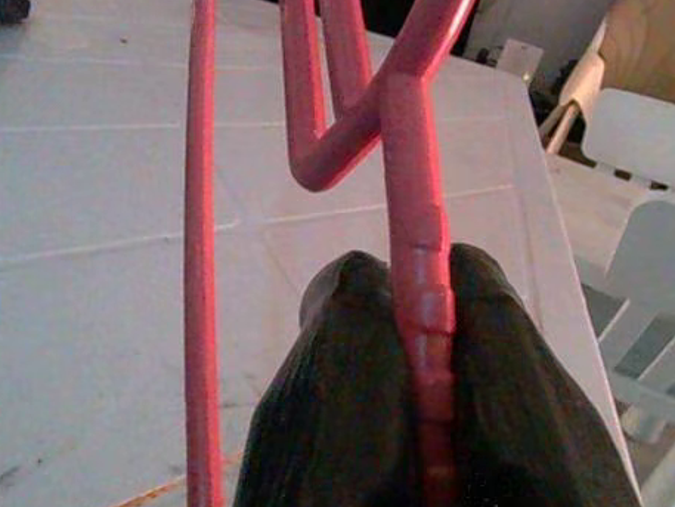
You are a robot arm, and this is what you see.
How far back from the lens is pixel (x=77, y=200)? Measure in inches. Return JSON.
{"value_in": 10.0}
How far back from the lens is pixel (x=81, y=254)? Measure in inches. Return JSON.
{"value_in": 8.8}
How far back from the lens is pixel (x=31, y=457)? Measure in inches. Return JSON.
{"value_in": 6.0}
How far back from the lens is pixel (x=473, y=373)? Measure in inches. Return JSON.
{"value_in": 2.6}
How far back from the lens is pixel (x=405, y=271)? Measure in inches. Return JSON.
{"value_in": 2.9}
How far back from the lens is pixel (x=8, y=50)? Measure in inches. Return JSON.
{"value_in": 14.9}
